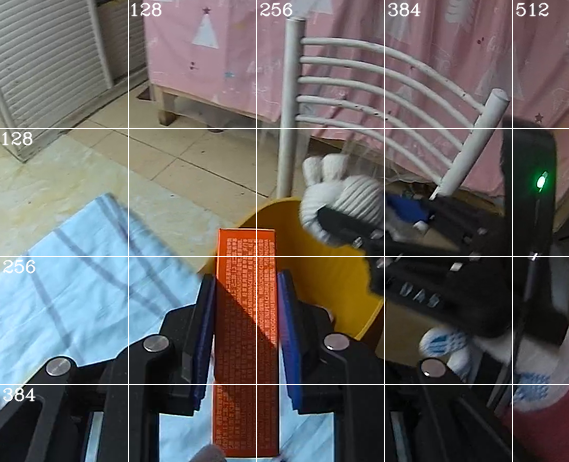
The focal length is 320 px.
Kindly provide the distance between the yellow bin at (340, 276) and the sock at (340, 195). About 32 cm.
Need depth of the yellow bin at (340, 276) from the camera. About 53 cm.
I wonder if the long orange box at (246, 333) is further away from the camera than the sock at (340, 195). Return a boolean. False
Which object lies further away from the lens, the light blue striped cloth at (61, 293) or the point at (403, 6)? The point at (403, 6).
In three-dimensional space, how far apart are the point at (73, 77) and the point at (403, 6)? About 174 cm.
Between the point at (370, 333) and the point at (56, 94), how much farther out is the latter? About 98 cm.
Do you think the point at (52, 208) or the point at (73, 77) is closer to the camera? The point at (52, 208).
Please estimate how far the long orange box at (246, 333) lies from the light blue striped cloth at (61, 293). About 21 cm.
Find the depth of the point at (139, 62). About 185 cm.
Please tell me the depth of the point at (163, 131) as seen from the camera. About 157 cm.
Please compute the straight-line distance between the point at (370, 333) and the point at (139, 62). About 226 cm.
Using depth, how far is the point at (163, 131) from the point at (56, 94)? About 71 cm.
